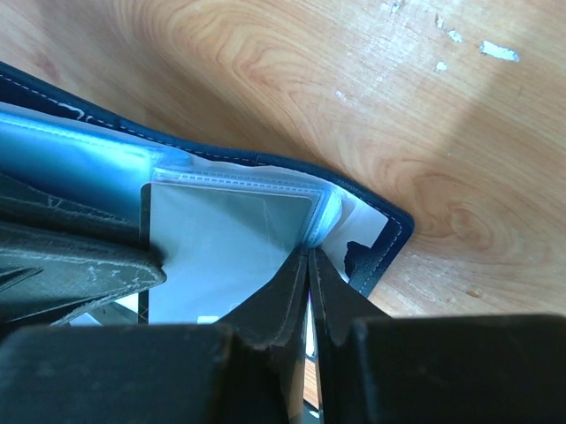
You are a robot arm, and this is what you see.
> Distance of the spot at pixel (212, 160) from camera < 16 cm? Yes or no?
yes
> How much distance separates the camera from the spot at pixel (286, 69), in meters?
0.117
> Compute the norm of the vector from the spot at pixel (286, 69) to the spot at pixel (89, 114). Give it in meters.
0.062
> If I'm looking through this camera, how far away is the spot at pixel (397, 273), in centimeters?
13.5
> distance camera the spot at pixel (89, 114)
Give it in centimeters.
12.1
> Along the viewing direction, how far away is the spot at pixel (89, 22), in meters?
0.157
